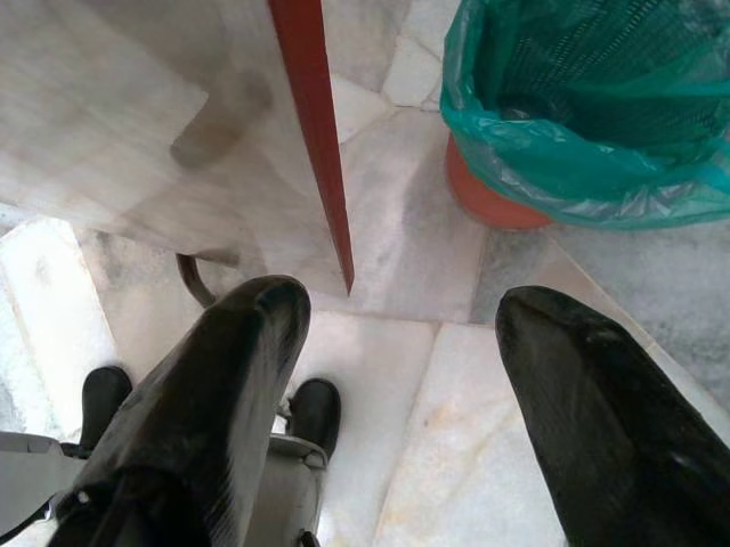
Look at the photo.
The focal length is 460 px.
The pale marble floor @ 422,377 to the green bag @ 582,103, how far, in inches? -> 16.0
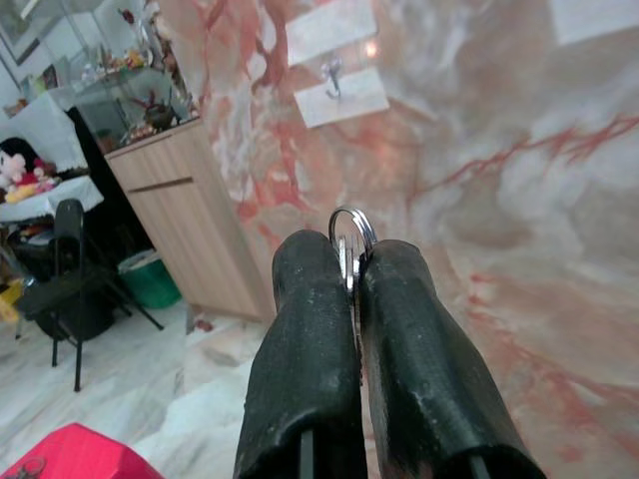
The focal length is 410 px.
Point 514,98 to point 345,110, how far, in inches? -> 5.5
